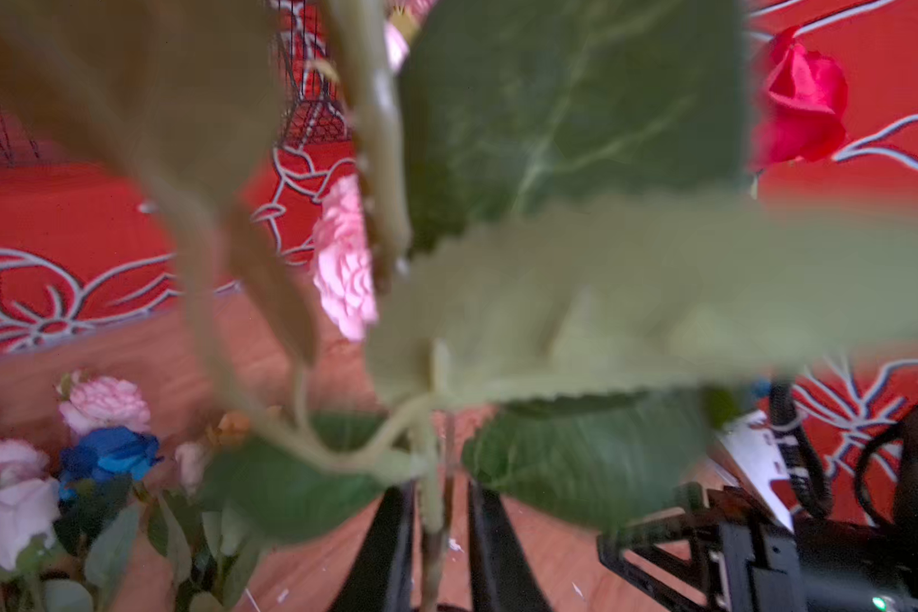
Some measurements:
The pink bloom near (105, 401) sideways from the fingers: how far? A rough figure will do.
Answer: Probably 12 in left.
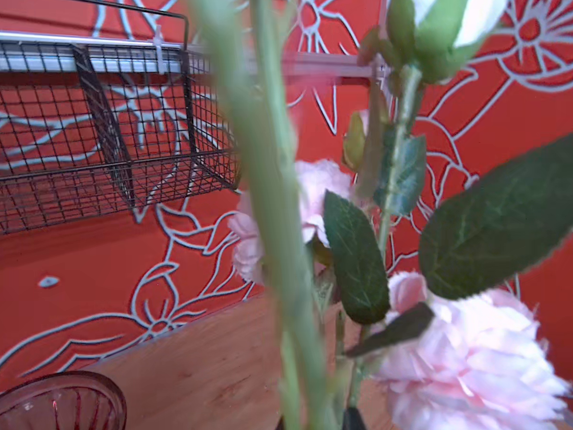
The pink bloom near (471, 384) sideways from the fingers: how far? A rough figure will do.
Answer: Probably 2 in right.
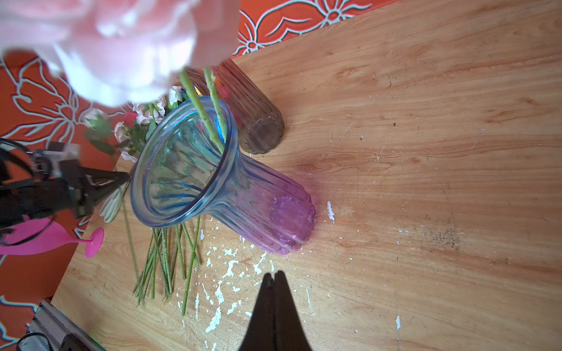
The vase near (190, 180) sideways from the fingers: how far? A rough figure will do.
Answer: Probably 3 in left.
